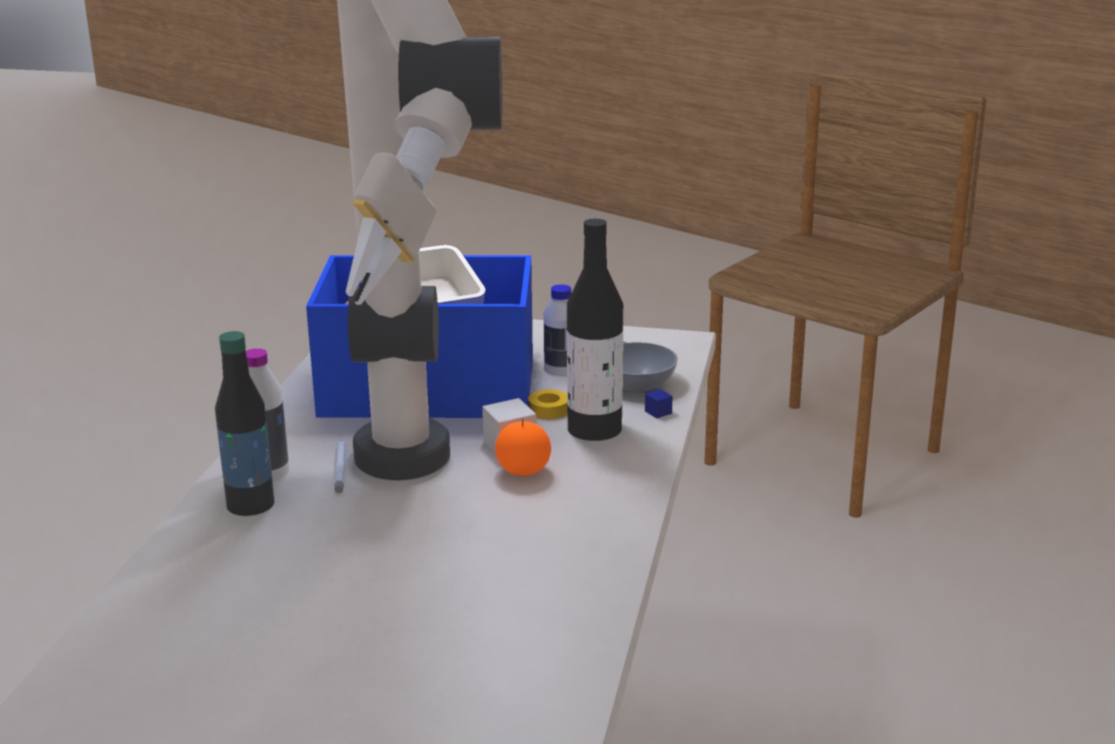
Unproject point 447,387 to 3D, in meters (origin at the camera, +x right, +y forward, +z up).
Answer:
(-0.154, 2.025, -0.021)

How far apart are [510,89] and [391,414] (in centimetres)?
344.6

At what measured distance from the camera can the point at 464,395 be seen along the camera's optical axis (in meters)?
2.030

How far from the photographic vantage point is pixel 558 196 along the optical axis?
517.0 cm

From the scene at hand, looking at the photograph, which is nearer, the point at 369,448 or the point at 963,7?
the point at 369,448

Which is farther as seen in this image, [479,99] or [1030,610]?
[1030,610]

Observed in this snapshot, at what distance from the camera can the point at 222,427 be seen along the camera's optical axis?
5.766ft

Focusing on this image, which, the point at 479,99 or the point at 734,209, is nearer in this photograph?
the point at 479,99

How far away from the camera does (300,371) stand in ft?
7.188

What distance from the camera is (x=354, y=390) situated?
2031 mm

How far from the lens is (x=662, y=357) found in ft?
7.081

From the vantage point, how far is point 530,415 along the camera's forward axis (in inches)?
75.98

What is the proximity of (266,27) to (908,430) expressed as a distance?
3.460 m

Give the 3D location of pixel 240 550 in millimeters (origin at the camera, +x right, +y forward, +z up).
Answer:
(-378, 1731, -213)

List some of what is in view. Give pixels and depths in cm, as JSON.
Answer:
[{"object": "cube", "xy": [658, 403], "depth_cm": 203.0}]

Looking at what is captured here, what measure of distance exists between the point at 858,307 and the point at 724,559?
0.598 meters

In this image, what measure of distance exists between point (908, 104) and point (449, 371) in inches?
63.01

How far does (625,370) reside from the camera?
2.164m
